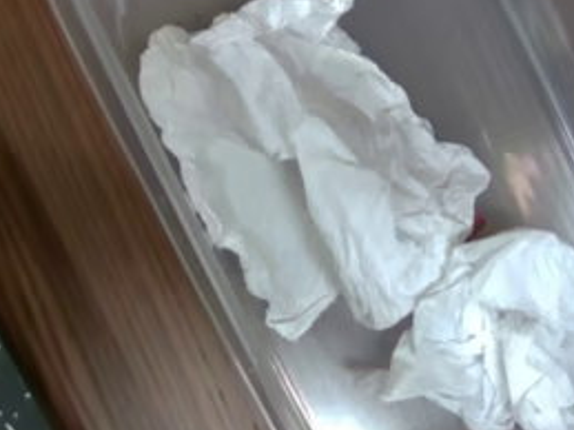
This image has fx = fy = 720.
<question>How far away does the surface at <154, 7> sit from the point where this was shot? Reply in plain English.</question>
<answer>By my estimate, the surface at <154, 7> is 32.2 cm from the camera.</answer>
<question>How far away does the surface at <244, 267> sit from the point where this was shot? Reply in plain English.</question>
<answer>By my estimate, the surface at <244, 267> is 30.1 cm from the camera.</answer>
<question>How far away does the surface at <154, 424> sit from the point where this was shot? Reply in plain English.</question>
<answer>By my estimate, the surface at <154, 424> is 31.5 cm from the camera.</answer>
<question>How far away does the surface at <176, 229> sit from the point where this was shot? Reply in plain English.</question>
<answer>By my estimate, the surface at <176, 229> is 31.9 cm from the camera.</answer>
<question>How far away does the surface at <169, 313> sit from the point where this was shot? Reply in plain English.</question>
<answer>By my estimate, the surface at <169, 313> is 31.8 cm from the camera.</answer>
